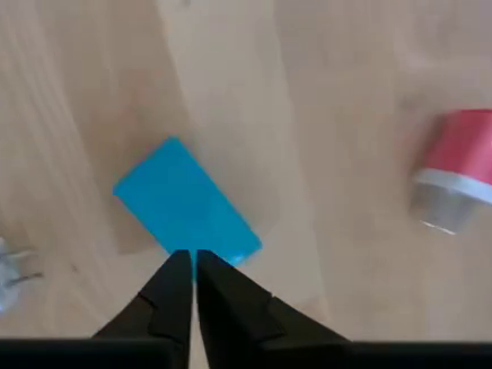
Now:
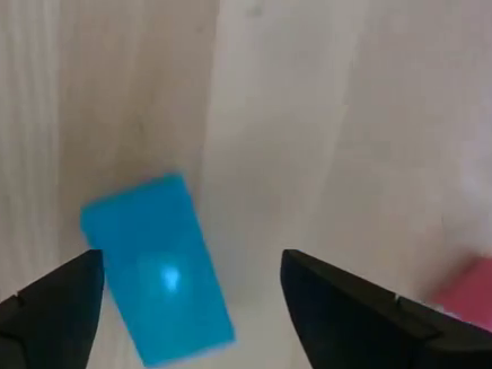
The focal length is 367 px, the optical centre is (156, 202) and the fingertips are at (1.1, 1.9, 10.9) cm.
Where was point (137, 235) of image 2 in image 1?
[158, 187]
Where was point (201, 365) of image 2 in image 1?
[243, 268]
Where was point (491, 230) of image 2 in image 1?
[449, 89]
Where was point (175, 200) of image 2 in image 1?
[178, 156]
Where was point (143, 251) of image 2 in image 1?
[169, 201]
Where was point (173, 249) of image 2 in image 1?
[187, 188]
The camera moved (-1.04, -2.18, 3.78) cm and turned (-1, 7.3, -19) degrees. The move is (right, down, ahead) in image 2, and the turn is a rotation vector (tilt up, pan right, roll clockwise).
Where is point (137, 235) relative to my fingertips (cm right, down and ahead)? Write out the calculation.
In image 1: (158, 187)
Lens distortion: small
Without the rotation = (158, 187) rotated by (1, -7.3, 19) degrees = (118, 174)
Shift in y = 174 - 235 = -61 px
Pixels from centre = 174 - 202 = -28 px
Depth = (focal length * move down - pixels from centre * move ahead) / shift = (367 * (-2.18) - (-28) * 3.78) / (-61) = (-800.06 - (-105.84)) / (-61) = -694.22 / (-61) = 11.4 cm
Right of the camera = (x - centre x) * depth / focal length = (137 - 156) * 11.4 / 367 = -0.6 cm
Down from the camera = (y - centre y) * depth / focal length = (235 - 202) * 11.4 / 367 = 1.0 cm
From the fingertips = (right, down, depth) - fingertips = (-0.6, 1.0, 11.4) - (1.1, 1.9, 10.9) = (-1.7, -0.9, 0.5) cm
Between the fingers? maybe
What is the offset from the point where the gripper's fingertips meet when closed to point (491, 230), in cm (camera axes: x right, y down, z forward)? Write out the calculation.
In image 1: (449, 89)
Lens distortion: small
Without the rotation = (449, 89) rotated by (1, -7.3, 19) degrees = (400, 178)
Shift in x = 400 - 491 = -91 px
Pixels from centre = 400 - 156 = 244 px
Depth = (focal length * move right - pixels from centre * move ahead) / shift = (367 * (-1.04) - 244 * 3.78) / (-91) = (-381.68 - 922.32) / (-91) = -1304 / (-91) = 14.3 cm
Right of the camera = (x - centre x) * depth / focal length = (491 - 156) * 14.3 / 367 = 13.1 cm
Down from the camera = (y - centre y) * depth / focal length = (230 - 202) * 14.3 / 367 = 1.1 cm
From the fingertips = (right, down, depth) - fingertips = (13.1, 1.1, 14.3) - (1.1, 1.9, 10.9) = (12.0, -0.8, 3.4) cm
Between the fingers? no
